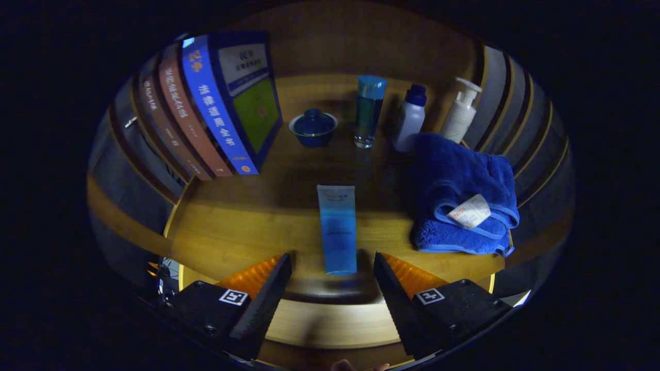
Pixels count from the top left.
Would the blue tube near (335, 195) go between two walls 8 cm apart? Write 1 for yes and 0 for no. 1
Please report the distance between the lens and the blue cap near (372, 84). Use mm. About 162 mm
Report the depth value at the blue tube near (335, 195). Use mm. About 215 mm
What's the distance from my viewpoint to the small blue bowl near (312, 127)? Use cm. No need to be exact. About 23 cm
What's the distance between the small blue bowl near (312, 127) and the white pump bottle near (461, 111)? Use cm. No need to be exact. About 24 cm
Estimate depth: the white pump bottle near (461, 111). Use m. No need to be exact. About 0.18 m
